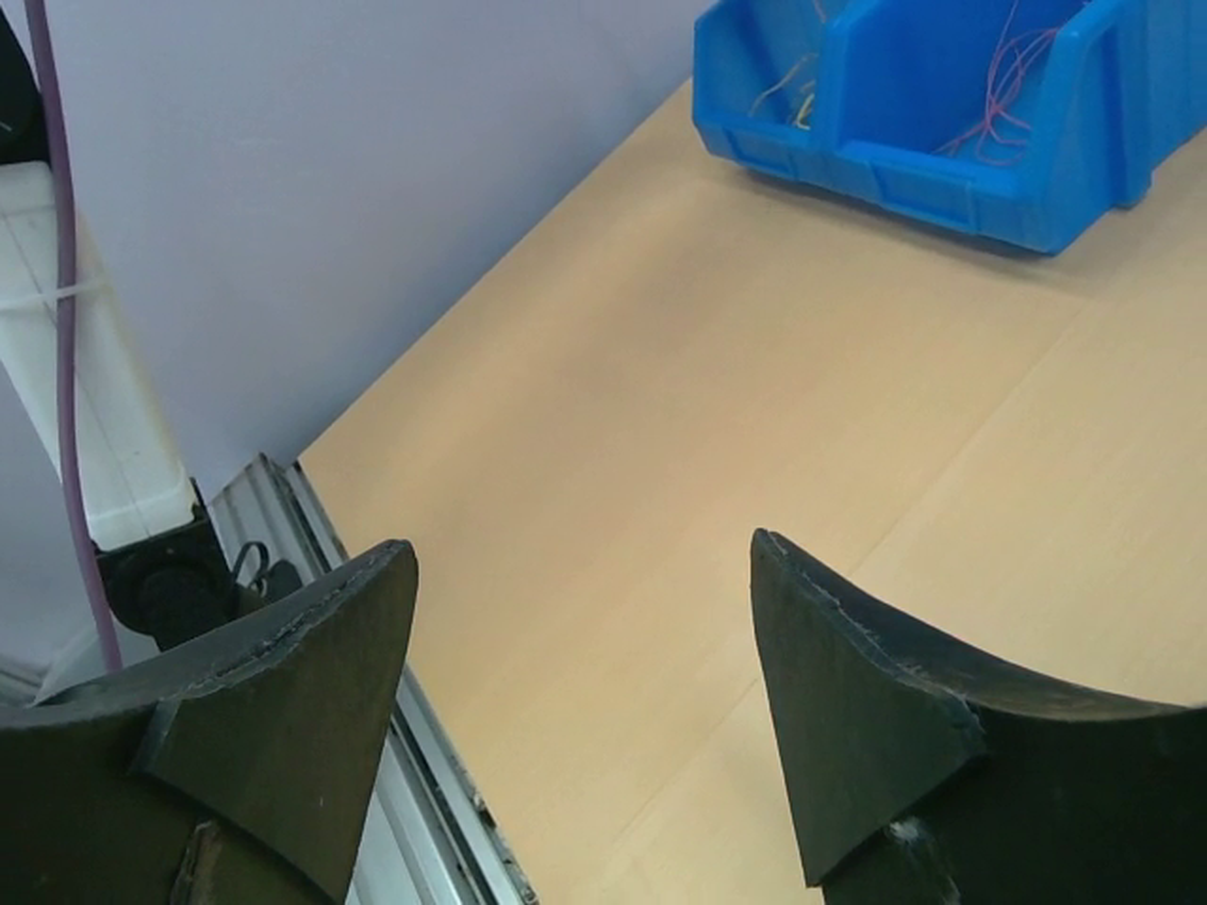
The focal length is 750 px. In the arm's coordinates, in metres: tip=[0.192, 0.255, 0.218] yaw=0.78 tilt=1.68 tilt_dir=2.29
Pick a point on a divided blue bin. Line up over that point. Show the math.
Divided blue bin: pixel (881, 76)
Spot straight below the gripper: (868, 858)
Error right in the picture: about 0.138 m
Error up in the picture: about 0.374 m
Picture right, in the arm's axes = (cos(yaw), sin(yaw)) = (cos(0.78), sin(0.78)) = (0.711, 0.703)
Picture up, in the arm's axes = (-sin(yaw), cos(yaw)) = (-0.703, 0.711)
Move = error right * picture right + error up * picture up = 0.138 * (0.711, 0.703) + 0.374 * (-0.703, 0.711) = (-0.165, 0.363) m
New position = tip + move = (0.192, 0.255) + (-0.165, 0.363) = (0.027, 0.618) m
Length of the move = sqrt((-0.165)^2 + 0.363^2) = 0.399 m
Lined up before the move (within 0.02 m)? 0.399 >= 0.02, so no
